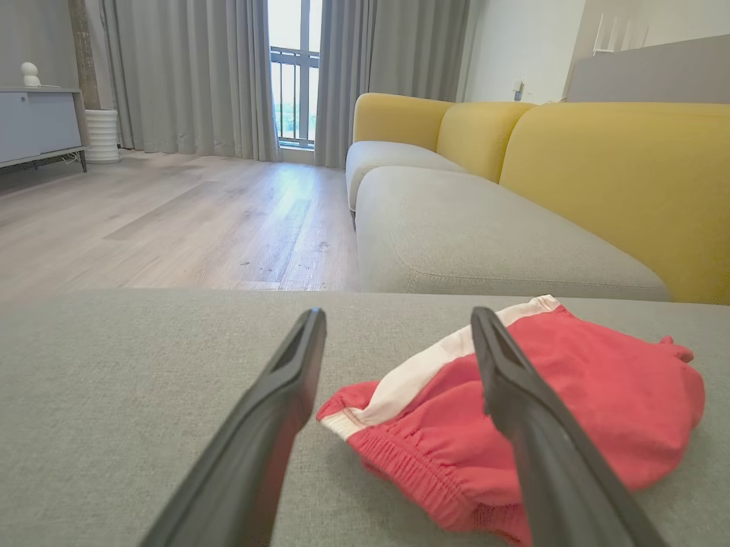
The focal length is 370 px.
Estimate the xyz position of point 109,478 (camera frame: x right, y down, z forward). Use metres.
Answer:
(-0.138, 0.111, 0.201)

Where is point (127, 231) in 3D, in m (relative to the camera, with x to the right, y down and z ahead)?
(-0.985, -0.174, 1.616)

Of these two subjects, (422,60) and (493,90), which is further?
(422,60)

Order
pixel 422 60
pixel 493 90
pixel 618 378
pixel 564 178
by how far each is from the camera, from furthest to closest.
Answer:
1. pixel 422 60
2. pixel 493 90
3. pixel 564 178
4. pixel 618 378

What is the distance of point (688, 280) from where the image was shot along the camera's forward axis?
67.2cm

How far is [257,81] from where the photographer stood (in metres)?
3.39

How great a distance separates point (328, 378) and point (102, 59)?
3715 mm

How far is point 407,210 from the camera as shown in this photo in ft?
2.94

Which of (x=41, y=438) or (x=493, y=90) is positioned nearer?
(x=41, y=438)

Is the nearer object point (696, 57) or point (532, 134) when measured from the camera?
point (696, 57)

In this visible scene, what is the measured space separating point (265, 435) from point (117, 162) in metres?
3.49

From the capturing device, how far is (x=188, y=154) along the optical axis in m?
3.53

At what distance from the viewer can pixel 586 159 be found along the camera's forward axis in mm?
1028

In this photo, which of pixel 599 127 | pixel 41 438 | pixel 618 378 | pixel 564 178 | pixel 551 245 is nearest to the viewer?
pixel 41 438

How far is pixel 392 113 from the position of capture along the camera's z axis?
2.69m

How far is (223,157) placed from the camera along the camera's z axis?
11.685ft

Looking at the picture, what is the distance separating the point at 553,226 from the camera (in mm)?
838

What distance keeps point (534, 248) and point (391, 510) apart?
614 millimetres

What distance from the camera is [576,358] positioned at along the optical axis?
0.28 m

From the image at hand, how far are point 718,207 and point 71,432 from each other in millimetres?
951

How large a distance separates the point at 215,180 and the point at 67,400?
2621mm

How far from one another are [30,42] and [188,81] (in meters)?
1.17

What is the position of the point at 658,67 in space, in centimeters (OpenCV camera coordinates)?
(98.0, -69.5, 115.7)
